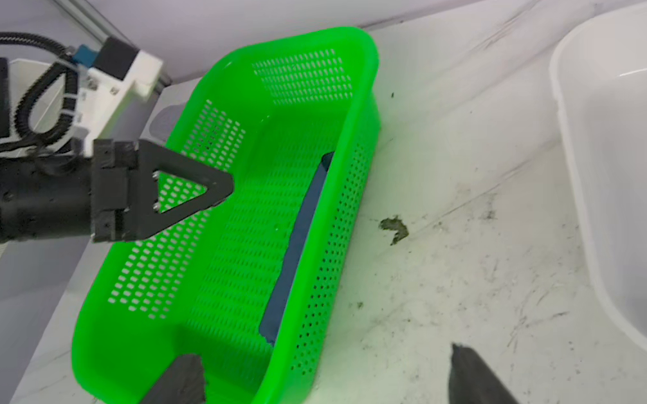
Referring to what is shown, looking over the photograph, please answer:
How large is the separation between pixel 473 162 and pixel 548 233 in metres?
0.09

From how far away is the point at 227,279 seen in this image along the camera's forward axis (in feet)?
1.67

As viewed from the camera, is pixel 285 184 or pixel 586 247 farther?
pixel 285 184

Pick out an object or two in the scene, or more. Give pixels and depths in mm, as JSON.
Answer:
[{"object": "small green scrap", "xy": [395, 227], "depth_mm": 427}, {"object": "bare bench", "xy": [478, 285], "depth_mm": 366}]

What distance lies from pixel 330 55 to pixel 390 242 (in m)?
0.20

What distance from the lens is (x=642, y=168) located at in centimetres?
33.5

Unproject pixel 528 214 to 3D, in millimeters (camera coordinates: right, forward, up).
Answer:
(170, 367, -7)

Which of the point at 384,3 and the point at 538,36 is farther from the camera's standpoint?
the point at 384,3

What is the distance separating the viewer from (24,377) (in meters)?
0.64

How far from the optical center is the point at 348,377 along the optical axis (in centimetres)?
39.3

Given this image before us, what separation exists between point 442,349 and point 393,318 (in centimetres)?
4.7

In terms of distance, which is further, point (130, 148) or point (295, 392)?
point (295, 392)

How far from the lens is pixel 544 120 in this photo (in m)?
0.39

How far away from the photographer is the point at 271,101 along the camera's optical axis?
57.2cm

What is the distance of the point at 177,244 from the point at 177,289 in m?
0.05

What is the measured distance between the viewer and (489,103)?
429 mm

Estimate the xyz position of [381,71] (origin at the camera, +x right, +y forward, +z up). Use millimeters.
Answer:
(73, 529, 156)

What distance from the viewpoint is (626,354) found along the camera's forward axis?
0.30 metres
